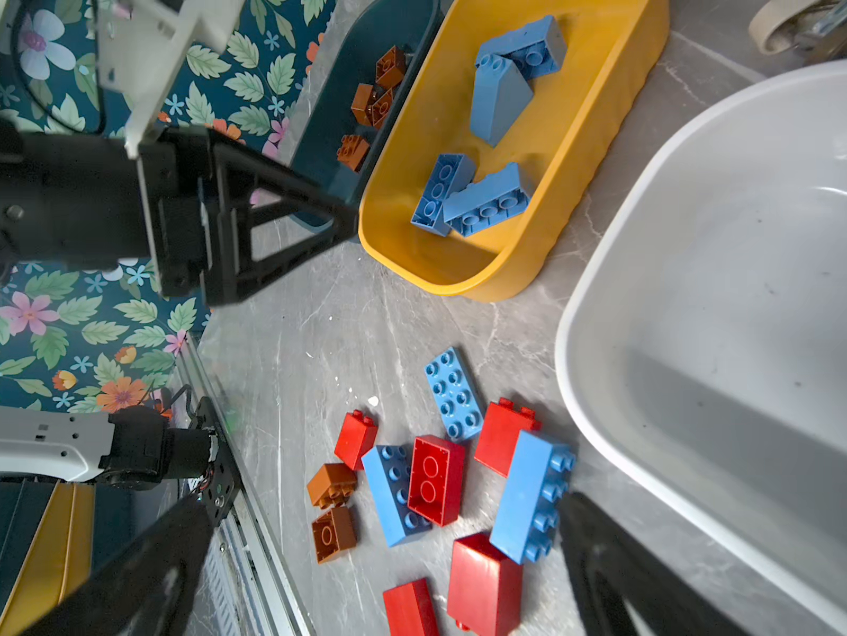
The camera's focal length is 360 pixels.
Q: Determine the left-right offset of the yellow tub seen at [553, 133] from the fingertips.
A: It comes to 14cm to the right.
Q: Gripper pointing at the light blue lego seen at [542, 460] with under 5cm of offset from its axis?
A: nope
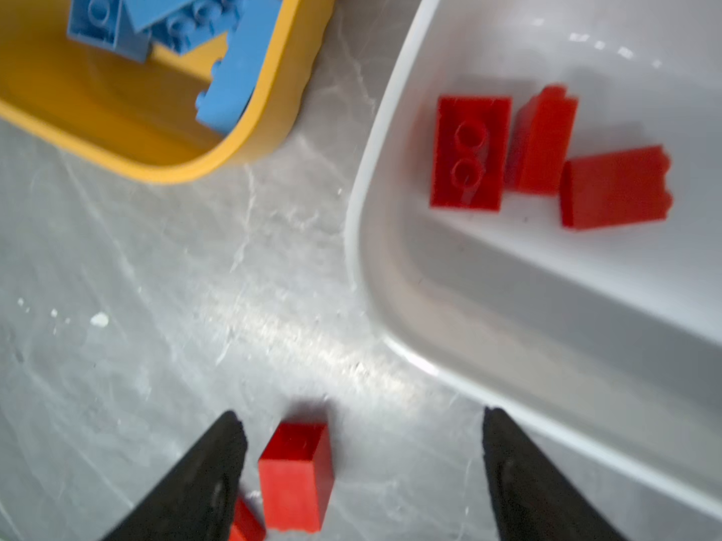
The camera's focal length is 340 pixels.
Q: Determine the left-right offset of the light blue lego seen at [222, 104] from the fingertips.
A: It comes to 6cm to the left.
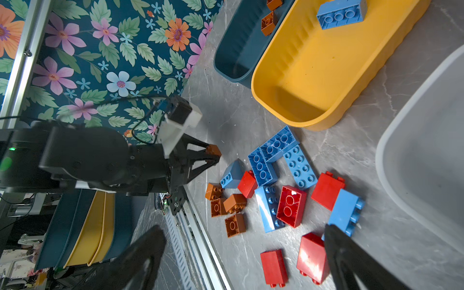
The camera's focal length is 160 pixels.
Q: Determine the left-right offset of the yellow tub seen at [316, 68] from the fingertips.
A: It comes to 13cm to the right.
